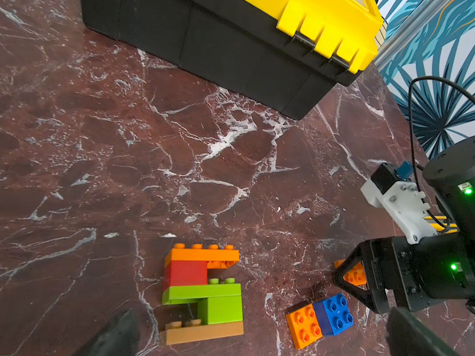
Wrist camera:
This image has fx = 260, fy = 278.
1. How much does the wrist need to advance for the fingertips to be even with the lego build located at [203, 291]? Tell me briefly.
92 millimetres along the approach axis.
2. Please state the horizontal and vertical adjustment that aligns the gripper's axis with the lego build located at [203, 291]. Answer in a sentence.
Move the gripper 49 millimetres to the left and 95 millimetres down.
